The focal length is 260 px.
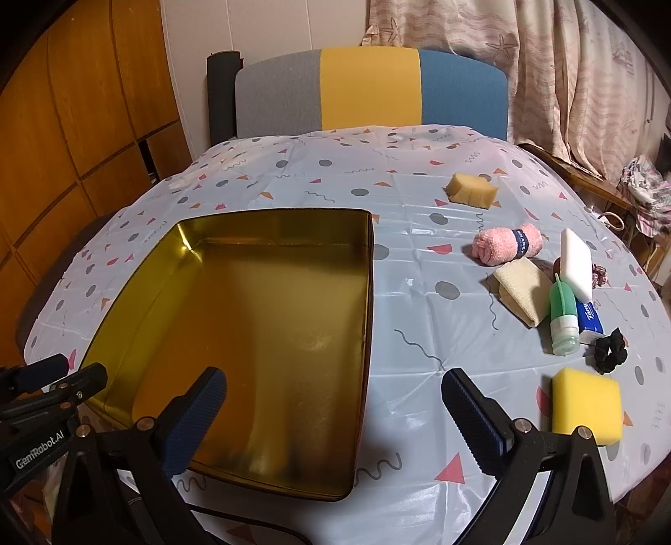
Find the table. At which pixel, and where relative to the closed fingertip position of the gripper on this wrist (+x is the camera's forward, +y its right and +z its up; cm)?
(411, 251), offset (18.1, 9.7, 8.8)

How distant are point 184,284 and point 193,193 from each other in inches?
13.01

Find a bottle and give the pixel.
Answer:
[563,320]

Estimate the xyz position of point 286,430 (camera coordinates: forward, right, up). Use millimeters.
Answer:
(176, -36, -105)

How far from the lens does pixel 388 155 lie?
1.873 ft

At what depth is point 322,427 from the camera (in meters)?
0.176

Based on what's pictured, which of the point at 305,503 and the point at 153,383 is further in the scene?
the point at 153,383

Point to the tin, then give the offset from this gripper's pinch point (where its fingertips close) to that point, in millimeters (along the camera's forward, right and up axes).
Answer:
(176, 268), offset (189, -224, 72)

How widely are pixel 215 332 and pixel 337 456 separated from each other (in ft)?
0.543

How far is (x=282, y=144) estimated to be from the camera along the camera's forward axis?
62.5 cm

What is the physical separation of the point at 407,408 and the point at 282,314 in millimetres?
146

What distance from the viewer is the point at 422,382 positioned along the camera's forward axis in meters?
0.196

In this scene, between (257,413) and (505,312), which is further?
(505,312)

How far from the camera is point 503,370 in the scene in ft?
0.642

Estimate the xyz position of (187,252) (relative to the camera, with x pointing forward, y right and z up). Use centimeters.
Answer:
(33.9, -21.8, 6.1)

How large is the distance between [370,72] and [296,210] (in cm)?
82.1

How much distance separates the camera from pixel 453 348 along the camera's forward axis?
216 millimetres

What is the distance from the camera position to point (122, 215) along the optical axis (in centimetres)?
52.6

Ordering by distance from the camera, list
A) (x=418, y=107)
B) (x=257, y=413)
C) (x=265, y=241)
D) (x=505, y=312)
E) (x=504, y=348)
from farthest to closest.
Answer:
(x=418, y=107), (x=265, y=241), (x=505, y=312), (x=504, y=348), (x=257, y=413)

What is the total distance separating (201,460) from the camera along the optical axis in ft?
0.512
